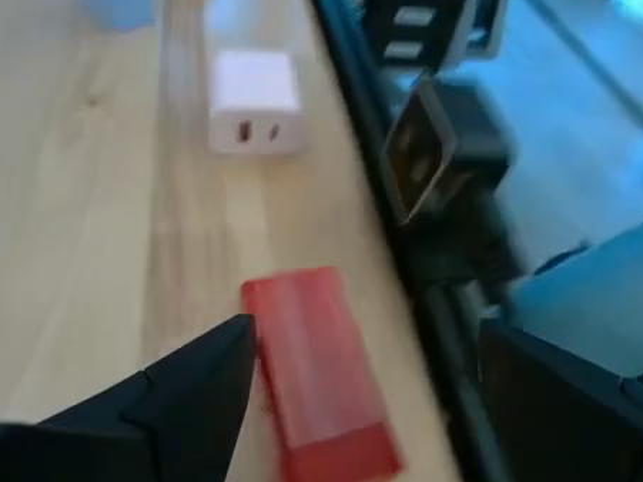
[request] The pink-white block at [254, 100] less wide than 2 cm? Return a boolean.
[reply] False
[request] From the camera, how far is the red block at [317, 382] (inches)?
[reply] Roughly 4 in from the viewpoint.
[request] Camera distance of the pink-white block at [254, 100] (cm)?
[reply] Somewhere near 20 cm.
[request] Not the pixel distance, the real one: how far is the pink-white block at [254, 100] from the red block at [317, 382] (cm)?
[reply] Looks like 13 cm.
